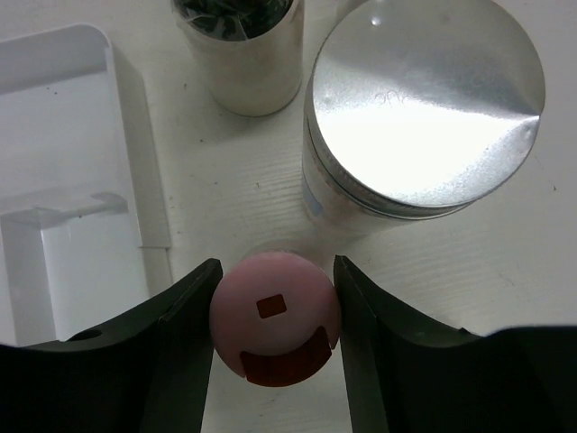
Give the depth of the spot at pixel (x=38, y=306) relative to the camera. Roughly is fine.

Maybe 22cm.

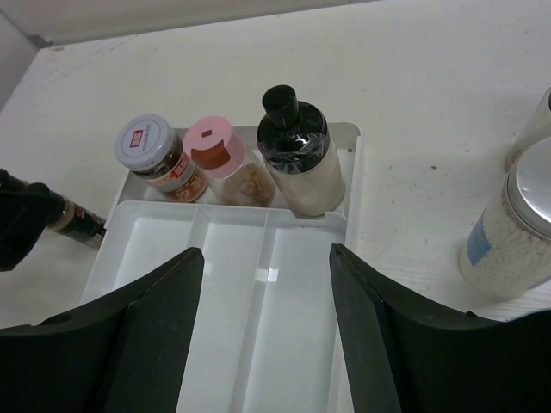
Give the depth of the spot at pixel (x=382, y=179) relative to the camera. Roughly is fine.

Maybe 35cm.

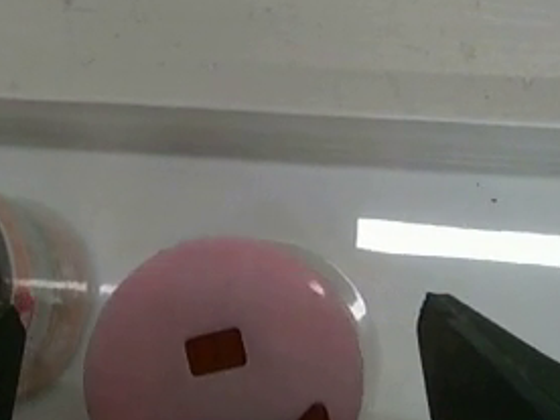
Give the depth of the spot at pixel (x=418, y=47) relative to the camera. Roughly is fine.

Maybe 25cm.

